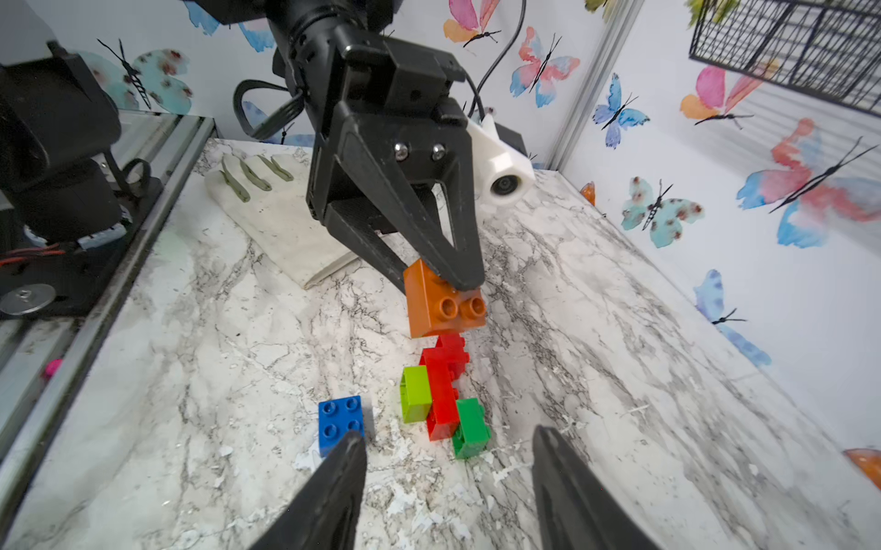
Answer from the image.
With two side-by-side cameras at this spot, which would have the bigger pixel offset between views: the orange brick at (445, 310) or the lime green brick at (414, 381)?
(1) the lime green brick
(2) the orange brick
2
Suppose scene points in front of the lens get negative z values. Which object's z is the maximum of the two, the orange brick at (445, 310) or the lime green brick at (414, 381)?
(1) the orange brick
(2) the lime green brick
1
